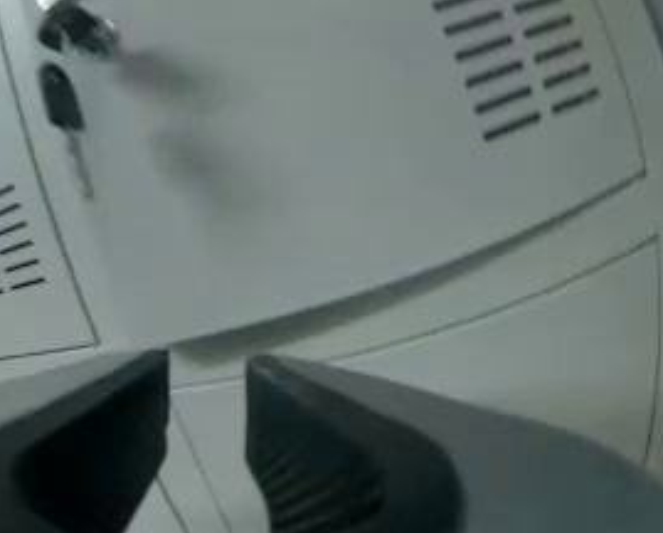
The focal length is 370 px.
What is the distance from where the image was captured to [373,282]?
16.1cm

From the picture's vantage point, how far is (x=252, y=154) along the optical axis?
0.459 feet

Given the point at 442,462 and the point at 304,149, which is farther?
the point at 304,149

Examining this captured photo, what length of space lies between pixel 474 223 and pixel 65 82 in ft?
0.55

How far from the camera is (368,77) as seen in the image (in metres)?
0.14

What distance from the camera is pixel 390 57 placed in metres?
0.14

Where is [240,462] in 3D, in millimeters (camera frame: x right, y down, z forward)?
(-45, 111, 201)

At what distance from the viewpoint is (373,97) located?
139 mm

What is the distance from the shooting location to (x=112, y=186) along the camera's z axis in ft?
0.45

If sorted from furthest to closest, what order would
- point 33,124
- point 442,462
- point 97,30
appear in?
point 33,124 > point 97,30 > point 442,462

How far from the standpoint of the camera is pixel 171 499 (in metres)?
0.21

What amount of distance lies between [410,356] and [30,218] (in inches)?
8.08

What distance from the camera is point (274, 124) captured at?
0.452ft

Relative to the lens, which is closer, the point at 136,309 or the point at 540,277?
the point at 136,309

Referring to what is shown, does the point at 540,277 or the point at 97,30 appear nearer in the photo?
the point at 97,30

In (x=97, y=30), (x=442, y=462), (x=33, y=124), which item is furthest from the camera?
(x=33, y=124)

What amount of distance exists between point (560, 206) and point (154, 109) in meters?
0.18

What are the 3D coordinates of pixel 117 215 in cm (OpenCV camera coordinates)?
(-9.1, -1.9, 14.1)

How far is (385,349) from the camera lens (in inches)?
7.14

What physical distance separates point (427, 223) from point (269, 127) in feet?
0.24

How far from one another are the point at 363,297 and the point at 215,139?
0.09 m

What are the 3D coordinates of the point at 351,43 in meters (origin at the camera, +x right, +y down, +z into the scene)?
(0.012, -0.086, 0.132)

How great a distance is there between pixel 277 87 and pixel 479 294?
0.413ft
